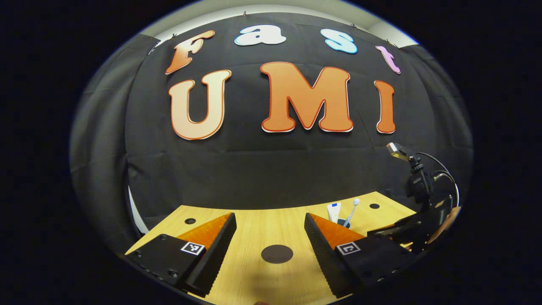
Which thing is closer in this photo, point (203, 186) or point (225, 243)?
point (225, 243)

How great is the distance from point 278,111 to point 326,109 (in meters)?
0.22

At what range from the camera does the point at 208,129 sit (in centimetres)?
55.4

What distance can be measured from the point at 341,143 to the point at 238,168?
0.52 metres

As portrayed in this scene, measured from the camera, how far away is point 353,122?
56.2 cm

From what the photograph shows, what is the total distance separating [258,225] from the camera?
1.752 feet

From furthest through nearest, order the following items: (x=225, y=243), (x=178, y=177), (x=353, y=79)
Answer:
(x=178, y=177), (x=353, y=79), (x=225, y=243)

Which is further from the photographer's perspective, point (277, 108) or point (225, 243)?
point (277, 108)

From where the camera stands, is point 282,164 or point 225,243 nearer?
point 225,243

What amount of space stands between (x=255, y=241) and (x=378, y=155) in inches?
33.16

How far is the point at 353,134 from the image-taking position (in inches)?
22.97

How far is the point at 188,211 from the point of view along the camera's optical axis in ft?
1.97

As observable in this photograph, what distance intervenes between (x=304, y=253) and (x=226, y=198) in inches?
18.84

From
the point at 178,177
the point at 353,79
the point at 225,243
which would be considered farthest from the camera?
the point at 178,177

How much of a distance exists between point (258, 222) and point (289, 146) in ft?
1.42

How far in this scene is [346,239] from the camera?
7.5cm

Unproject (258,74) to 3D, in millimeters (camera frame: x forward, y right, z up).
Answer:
(504, -58, 407)

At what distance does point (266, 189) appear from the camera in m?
0.63

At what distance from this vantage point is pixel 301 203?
66.9 cm

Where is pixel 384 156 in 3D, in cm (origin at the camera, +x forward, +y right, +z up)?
(63.0, 72.5, -1.8)

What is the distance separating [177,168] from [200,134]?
25.8cm

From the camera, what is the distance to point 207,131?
555 mm

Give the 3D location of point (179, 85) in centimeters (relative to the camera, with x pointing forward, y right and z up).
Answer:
(51.3, -50.1, 42.4)
